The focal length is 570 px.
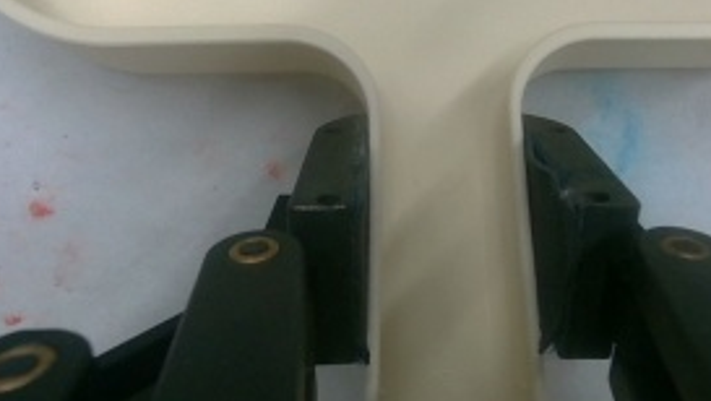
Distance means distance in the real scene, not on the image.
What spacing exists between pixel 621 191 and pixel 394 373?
1.87 inches

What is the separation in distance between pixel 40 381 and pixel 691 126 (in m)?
0.118

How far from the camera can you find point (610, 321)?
0.075 meters

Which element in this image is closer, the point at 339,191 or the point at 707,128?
the point at 339,191

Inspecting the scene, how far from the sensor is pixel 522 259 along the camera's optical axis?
0.088m

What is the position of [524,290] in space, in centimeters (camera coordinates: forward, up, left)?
(8.7, -1.4, -2.7)

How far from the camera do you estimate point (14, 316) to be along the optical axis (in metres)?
0.113

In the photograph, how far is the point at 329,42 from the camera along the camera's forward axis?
91mm

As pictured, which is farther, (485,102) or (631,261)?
(485,102)

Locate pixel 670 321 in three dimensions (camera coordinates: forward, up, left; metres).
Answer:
(0.058, -0.013, -0.034)

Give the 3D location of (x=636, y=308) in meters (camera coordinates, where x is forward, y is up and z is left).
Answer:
(0.067, -0.014, -0.035)

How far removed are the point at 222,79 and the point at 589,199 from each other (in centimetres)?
7.5

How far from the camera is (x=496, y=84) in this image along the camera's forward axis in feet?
0.342

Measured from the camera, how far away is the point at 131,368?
2.61 inches

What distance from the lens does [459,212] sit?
0.100m

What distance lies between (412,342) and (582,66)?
6.1cm

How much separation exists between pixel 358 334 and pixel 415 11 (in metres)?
0.064

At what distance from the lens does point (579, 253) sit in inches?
2.84

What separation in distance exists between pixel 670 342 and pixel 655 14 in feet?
0.243

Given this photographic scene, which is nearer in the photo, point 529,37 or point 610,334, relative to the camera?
point 610,334

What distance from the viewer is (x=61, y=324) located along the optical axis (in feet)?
0.367
